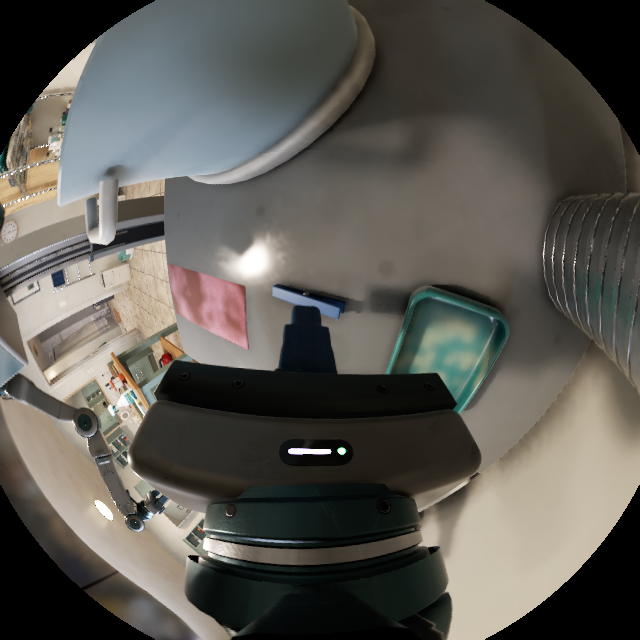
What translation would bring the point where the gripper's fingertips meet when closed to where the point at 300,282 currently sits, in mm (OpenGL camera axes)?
(-7, 33, -36)

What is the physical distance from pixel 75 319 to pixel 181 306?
6.706 metres

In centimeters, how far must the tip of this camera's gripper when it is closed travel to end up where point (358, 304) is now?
5.0

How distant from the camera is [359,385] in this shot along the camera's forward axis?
2.91 inches

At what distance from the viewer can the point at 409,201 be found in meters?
0.133

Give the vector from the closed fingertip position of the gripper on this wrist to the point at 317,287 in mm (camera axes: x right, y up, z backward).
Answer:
(9, 27, -31)

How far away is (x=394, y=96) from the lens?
0.315 ft

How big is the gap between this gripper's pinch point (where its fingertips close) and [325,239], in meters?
0.068

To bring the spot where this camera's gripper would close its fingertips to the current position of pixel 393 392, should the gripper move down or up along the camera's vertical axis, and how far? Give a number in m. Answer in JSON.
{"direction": "down", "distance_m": 0.028}

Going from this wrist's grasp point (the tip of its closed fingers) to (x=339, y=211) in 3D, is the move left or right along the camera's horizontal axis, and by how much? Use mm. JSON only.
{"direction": "right", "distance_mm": 27}

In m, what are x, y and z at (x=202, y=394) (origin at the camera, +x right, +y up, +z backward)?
(-0.038, -0.024, -0.060)

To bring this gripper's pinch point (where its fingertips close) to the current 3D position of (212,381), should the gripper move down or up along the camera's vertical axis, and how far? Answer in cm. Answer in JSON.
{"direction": "down", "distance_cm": 2.3}

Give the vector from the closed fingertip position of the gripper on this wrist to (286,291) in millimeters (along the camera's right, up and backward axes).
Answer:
(-20, 24, -33)

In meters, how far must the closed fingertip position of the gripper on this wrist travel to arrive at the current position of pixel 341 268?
0.052

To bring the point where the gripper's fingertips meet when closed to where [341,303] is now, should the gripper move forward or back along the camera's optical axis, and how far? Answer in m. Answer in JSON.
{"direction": "forward", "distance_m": 0.023}

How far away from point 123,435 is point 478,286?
5.171m

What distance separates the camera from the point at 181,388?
0.060 metres

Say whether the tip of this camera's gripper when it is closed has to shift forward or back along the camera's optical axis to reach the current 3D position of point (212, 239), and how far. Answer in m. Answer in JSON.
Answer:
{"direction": "forward", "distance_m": 0.061}

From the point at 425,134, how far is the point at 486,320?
15.1 cm

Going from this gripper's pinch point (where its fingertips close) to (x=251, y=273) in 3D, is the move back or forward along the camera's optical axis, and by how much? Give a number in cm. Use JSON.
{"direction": "forward", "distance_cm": 5.6}
